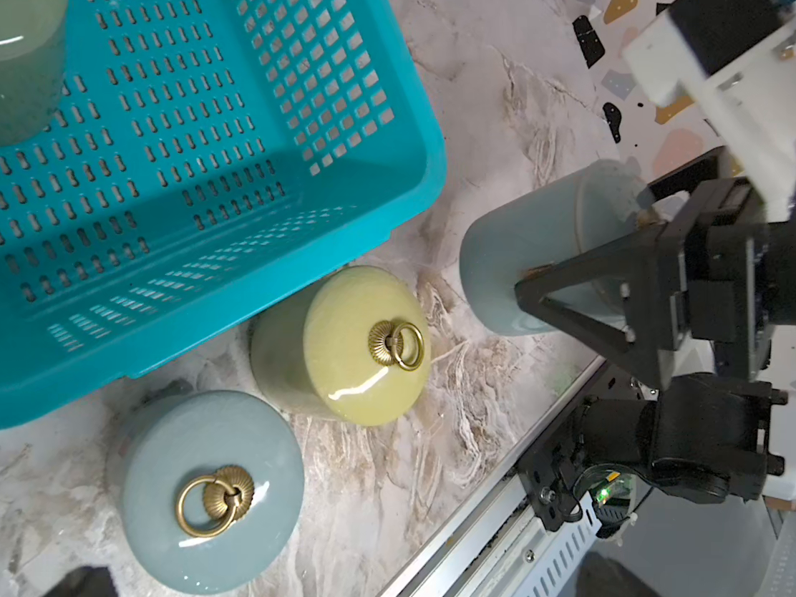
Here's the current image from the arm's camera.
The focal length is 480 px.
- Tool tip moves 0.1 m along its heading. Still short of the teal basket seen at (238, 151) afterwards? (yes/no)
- Yes.
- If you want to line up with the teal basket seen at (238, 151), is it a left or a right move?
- Left.
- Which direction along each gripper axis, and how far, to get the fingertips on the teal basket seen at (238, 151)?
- Left 0.073 m / up 0.033 m / forward 0.266 m.
